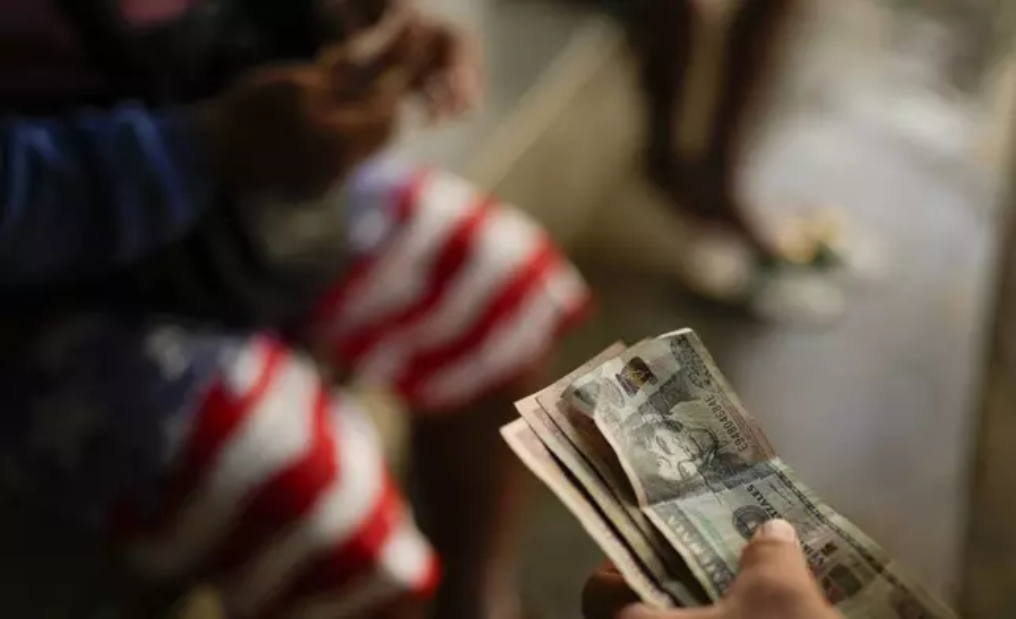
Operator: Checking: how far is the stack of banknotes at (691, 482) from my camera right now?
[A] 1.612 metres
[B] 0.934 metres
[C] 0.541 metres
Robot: [C]
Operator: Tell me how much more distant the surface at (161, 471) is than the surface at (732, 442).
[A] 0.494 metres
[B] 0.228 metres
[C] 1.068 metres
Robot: [B]
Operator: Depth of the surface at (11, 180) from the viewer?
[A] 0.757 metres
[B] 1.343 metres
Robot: [A]
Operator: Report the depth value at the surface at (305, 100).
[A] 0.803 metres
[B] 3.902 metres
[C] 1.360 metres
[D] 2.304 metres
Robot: [A]
